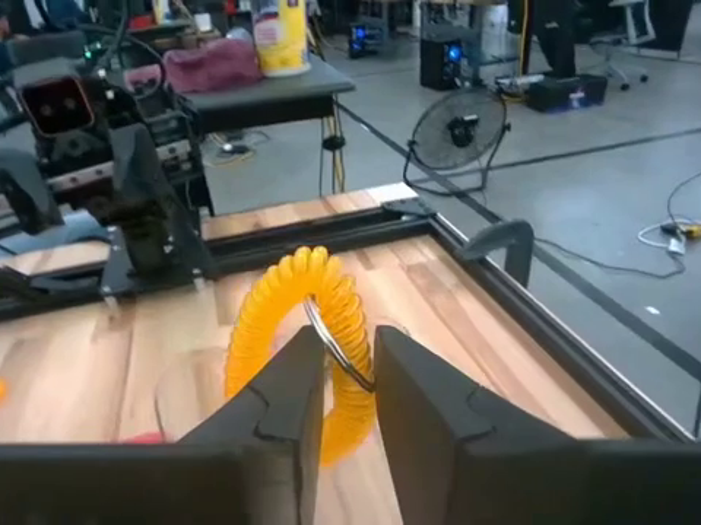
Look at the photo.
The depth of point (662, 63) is 192.5in.
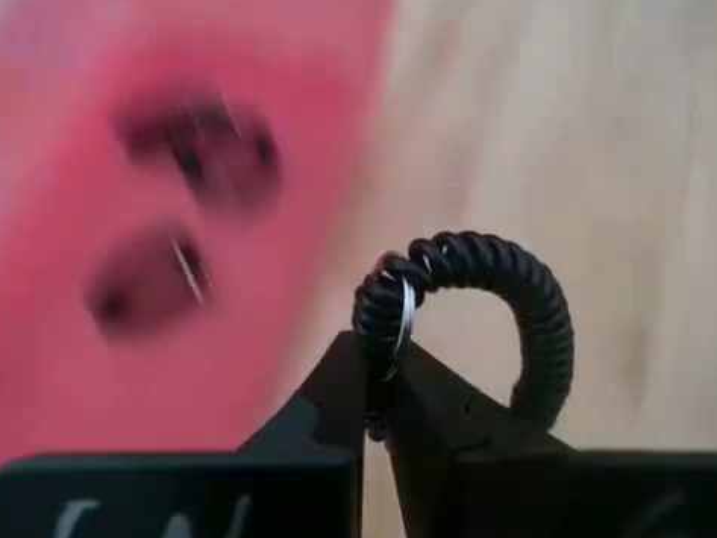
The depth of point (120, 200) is 9.9in.
